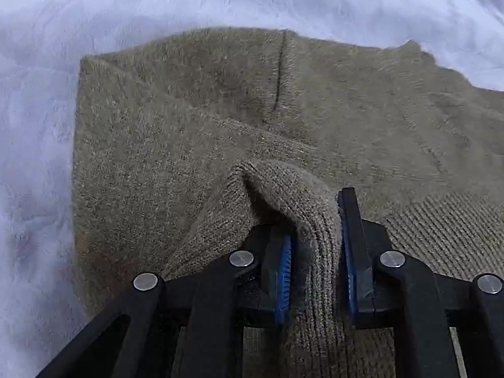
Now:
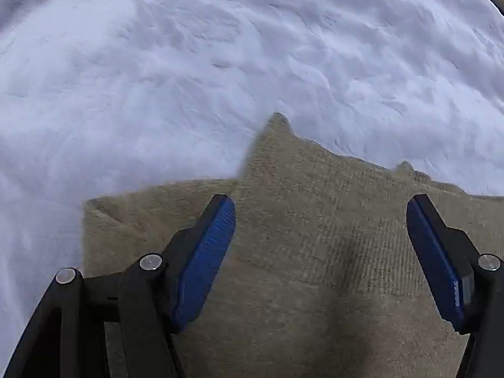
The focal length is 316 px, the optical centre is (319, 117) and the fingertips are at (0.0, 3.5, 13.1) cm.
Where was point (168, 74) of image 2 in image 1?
out of view
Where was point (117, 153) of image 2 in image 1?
[120, 13]
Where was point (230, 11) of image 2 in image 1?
out of view
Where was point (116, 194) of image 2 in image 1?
[116, 50]
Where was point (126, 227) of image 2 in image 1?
[125, 78]
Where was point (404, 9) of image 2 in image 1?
out of view
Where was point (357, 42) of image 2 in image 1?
out of view
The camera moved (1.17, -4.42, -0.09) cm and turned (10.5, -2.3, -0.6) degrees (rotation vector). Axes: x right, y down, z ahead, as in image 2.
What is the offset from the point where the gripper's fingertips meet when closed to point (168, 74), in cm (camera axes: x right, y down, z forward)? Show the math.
In image 1: out of view, so can't triangulate
Depth ≈ 16.7 cm
Right of the camera ≈ -8.8 cm
Down from the camera ≈ -2.5 cm
Offset = (right, down, depth) - fingertips = (-8.8, -2.5, 16.7) - (0.0, 3.5, 13.1) = (-8.8, -6.0, 3.6) cm
Would the fingertips close on that exact spot? no
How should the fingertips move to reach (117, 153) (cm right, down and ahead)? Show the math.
In image 1: (120, 13)
Lens distortion: too large to triangulate
Depth ≈ 13.2 cm
Right of the camera ≈ -9.9 cm
Down from the camera ≈ 1.8 cm
Offset = (right, down, depth) - fingertips = (-9.9, 1.8, 13.2) - (0.0, 3.5, 13.1) = (-9.9, -1.7, 0.1) cm
Would the fingertips close on that exact spot? no
